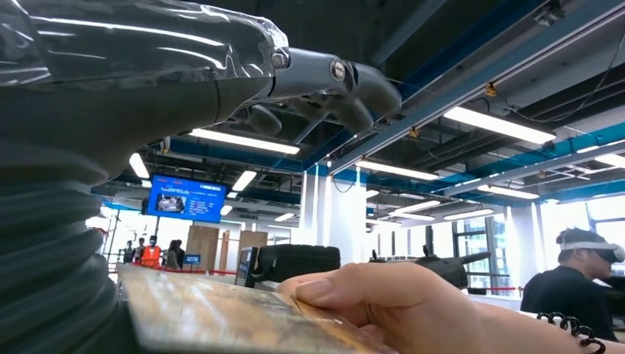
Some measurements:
Input: the depth at point <301, 266> (centimetres)? A rough figure will do. Answer in JSON.
Output: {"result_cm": 93}
